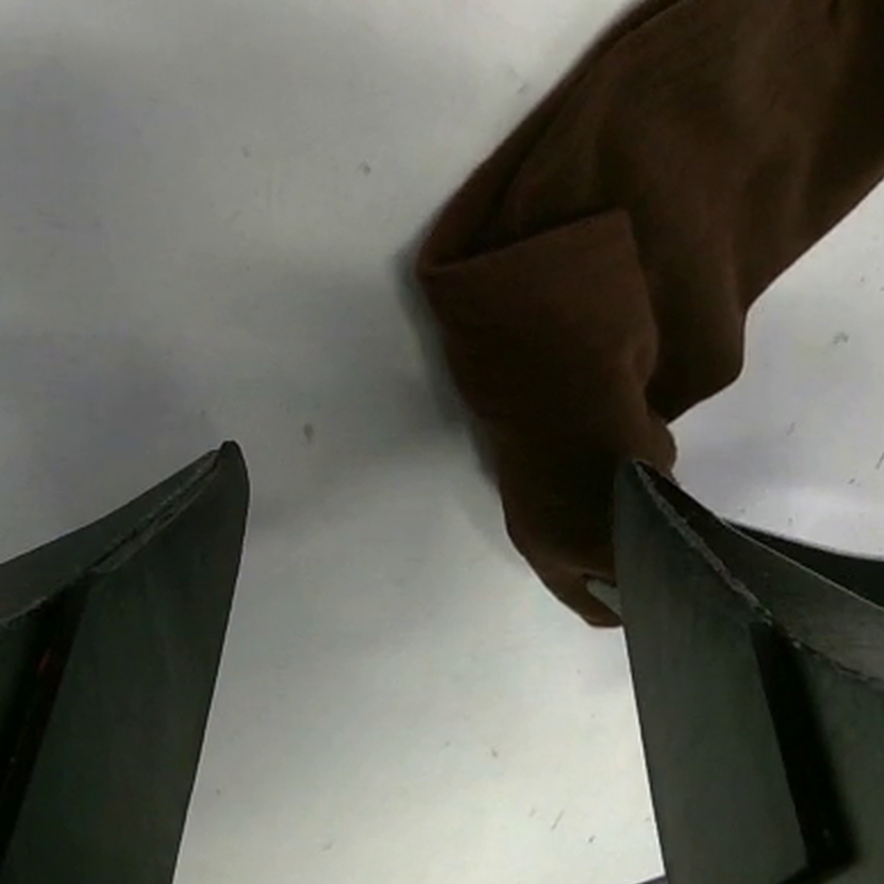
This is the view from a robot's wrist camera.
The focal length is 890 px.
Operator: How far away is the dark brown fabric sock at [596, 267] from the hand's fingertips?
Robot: ~5.2 cm
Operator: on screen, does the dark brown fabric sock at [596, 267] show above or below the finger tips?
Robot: above
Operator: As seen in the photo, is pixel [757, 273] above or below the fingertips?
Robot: above
